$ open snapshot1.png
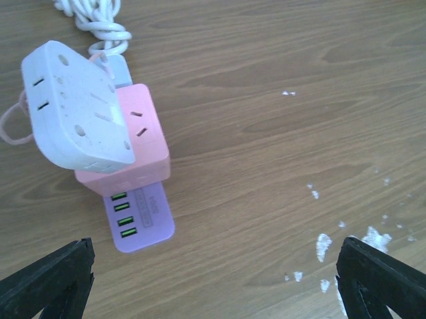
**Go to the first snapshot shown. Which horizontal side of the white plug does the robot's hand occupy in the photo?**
Right.

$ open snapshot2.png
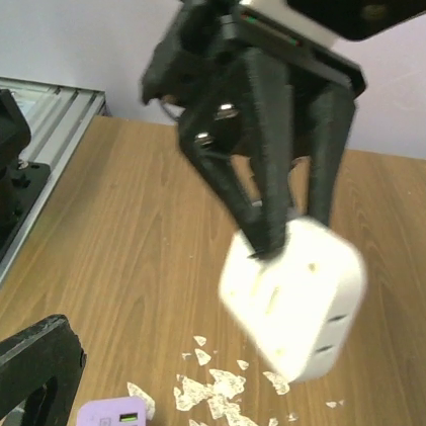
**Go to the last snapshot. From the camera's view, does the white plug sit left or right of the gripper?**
Right.

